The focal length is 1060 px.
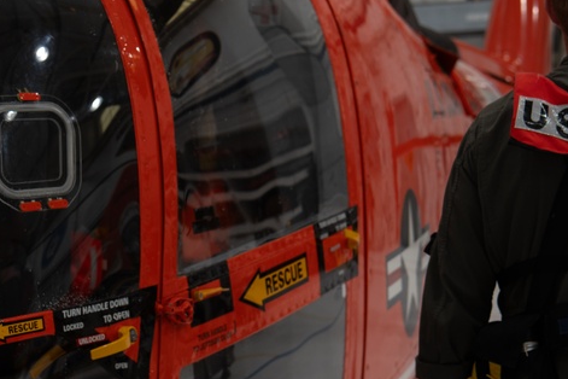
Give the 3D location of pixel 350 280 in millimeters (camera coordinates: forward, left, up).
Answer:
(2895, -182, -250)

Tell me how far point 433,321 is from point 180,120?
27.7 inches

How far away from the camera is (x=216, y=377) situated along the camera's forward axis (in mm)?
2334

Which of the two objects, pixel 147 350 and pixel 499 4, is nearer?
pixel 147 350

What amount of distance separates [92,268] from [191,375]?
37 centimetres

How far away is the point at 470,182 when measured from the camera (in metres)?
2.01

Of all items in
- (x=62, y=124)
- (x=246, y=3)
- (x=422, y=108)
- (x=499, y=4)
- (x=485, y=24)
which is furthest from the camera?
(x=485, y=24)

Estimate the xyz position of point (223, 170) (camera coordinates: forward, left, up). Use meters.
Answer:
(2.39, 0.14, 0.04)

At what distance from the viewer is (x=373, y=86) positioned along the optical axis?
3.23m

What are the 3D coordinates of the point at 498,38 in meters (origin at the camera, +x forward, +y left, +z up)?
(6.75, -1.37, 0.97)

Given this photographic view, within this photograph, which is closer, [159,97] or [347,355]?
[159,97]

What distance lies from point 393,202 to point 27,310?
1538 mm

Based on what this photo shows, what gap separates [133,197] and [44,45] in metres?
0.34

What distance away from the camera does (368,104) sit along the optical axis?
3.13m

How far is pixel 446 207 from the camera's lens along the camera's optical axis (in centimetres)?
205

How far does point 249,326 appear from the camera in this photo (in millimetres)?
2425

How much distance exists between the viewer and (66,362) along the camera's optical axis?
1997mm

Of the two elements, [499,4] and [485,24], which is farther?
[485,24]

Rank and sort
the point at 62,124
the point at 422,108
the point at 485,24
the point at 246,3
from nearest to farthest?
the point at 62,124 < the point at 246,3 < the point at 422,108 < the point at 485,24

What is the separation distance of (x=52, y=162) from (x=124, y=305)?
0.31m

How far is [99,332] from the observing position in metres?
2.04

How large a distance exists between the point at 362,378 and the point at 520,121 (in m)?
1.33

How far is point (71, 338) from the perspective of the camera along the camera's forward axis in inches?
78.7
